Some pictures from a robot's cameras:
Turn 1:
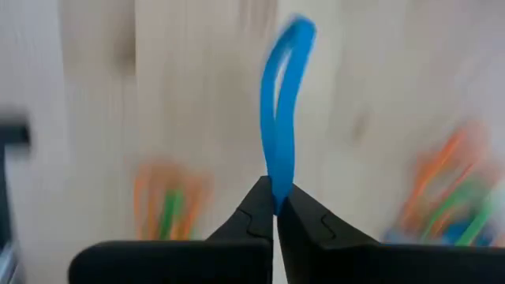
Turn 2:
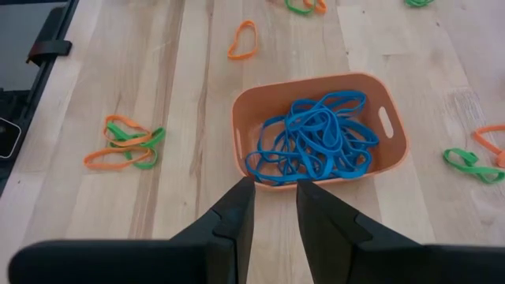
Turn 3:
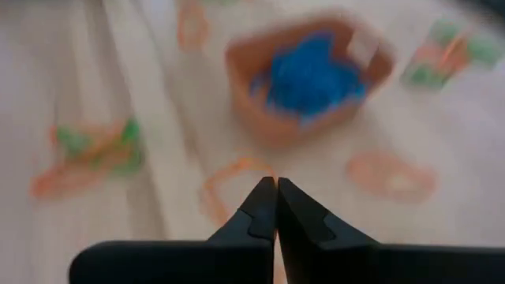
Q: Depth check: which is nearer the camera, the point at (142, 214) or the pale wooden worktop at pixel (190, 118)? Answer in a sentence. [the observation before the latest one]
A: For the point at (142, 214) versus the pale wooden worktop at pixel (190, 118), closer to the camera is the point at (142, 214).
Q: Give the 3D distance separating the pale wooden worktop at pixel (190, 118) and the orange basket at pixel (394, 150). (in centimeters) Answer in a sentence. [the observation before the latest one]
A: From the pale wooden worktop at pixel (190, 118) to the orange basket at pixel (394, 150) it is 22.7 cm.
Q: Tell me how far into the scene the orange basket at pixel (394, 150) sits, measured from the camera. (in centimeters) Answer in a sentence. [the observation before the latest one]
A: From the lens, the orange basket at pixel (394, 150) is about 23.7 cm away.
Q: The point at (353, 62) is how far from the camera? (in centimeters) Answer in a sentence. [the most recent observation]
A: The point at (353, 62) has a depth from the camera of 28.7 cm.
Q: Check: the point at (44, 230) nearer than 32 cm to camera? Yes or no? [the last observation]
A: yes
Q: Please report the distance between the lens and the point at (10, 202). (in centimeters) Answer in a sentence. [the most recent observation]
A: The distance between the lens and the point at (10, 202) is 20.9 cm.
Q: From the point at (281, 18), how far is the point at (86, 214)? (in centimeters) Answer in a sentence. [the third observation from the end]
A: Measured point to point, the point at (281, 18) and the point at (86, 214) are 20.2 cm apart.
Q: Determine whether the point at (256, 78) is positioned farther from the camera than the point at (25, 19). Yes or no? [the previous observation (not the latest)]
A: no
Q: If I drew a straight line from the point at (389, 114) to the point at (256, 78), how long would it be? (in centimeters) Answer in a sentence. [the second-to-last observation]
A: The estimated distance from the point at (256, 78) to the point at (389, 114) is 16.7 cm.
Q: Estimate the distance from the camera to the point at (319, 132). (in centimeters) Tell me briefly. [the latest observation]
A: The point at (319, 132) sits 26.5 cm from the camera.
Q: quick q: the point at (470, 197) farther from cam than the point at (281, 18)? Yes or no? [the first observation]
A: yes
